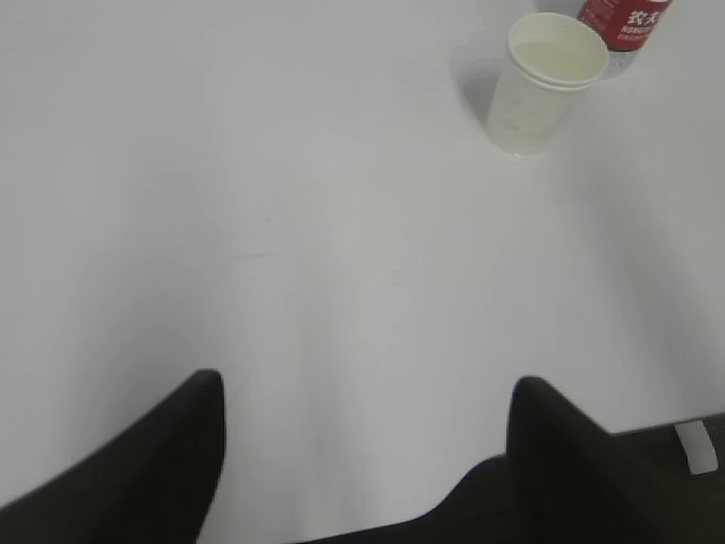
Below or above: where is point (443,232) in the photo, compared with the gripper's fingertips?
In the photo, point (443,232) is above the gripper's fingertips.
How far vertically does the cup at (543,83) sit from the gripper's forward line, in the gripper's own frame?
A correction of 4.4 centimetres up.
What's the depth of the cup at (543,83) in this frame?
It's roughly 37.4 centimetres from the lens.
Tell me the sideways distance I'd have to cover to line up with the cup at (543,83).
11.6 centimetres right, more or less.
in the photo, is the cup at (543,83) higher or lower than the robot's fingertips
The cup at (543,83) is higher in the photo.
